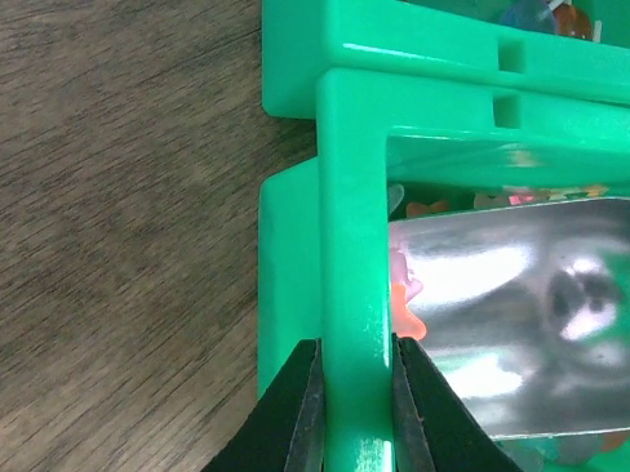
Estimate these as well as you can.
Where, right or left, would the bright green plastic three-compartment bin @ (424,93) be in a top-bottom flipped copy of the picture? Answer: Right
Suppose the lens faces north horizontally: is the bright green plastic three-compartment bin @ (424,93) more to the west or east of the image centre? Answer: East
